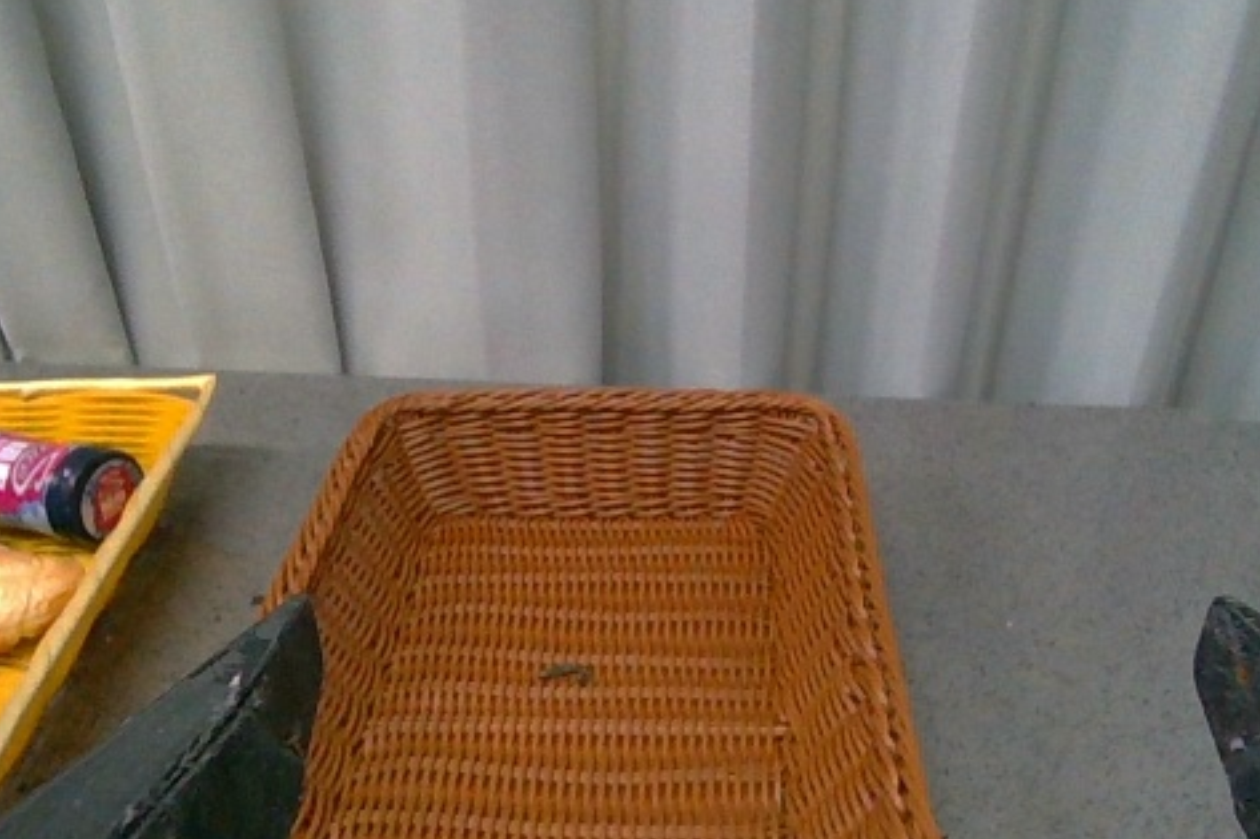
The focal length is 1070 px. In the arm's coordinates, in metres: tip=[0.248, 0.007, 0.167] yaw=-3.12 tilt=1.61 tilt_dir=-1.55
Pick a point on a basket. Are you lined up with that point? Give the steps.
Basket: pixel (891, 803)
Spot straight below the gripper: below the image
Offset right in the image ≈ 0.062 m
Offset up in the image ≈ 0.159 m
Image right, in the arm's axes = (cos(yaw), sin(yaw)) = (cos(-3.12), sin(-3.12)) = (-1.000, -0.022)
Image up, in the arm's axes = (-sin(yaw), cos(yaw)) = (0.022, -1.000)
Move = offset right * image right + offset up * image up = 0.062 * (-1.000, -0.022) + 0.159 * (0.022, -1.000) = (-0.059, -0.160) m
Goal = tip + move = (0.248, 0.007) + (-0.059, -0.160) = (0.189, -0.153) m
Distance to move = sqrt((-0.059)^2 + (-0.160)^2) = 0.171 m
Lined up (within 0.02 m)? 0.171 >= 0.02, so no
